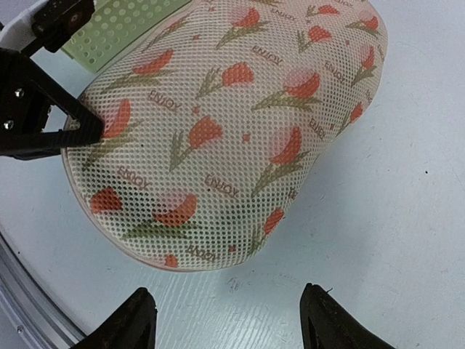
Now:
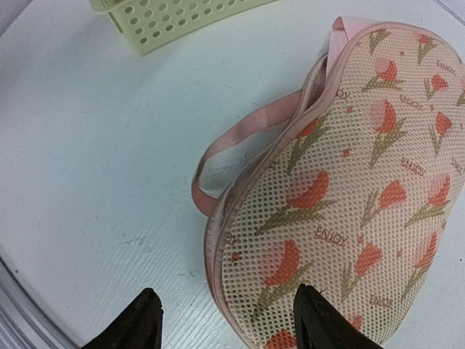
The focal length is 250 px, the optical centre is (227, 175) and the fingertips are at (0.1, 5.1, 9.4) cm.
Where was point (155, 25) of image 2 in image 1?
[96, 47]
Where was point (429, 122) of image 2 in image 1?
[299, 29]
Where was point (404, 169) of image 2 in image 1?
[254, 54]
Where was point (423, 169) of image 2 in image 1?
[279, 58]
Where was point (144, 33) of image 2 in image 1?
[89, 55]
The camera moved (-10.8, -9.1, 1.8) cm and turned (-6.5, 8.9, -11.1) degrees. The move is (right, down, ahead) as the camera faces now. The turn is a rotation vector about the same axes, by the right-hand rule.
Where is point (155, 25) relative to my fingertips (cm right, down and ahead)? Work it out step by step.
Match in image 1: (96, 47)
Lens distortion: too large to triangulate
Depth: about 20.8 cm
Right of the camera: about -7.0 cm
Down from the camera: about -14.7 cm
Offset = (right, down, depth) - fingertips = (-7.0, -14.7, 20.8) - (0.1, 5.1, 9.4) = (-7.1, -19.8, 11.4) cm
Would closing now pinch that exact spot? no
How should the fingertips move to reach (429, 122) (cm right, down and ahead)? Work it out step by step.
Match in image 1: (299, 29)
Lens distortion: too large to triangulate
Depth: about 14.2 cm
Right of the camera: about 15.0 cm
Down from the camera: about -3.9 cm
Offset = (right, down, depth) - fingertips = (15.0, -3.9, 14.2) - (0.1, 5.1, 9.4) = (14.9, -9.0, 4.8) cm
Would closing now pinch that exact spot? no
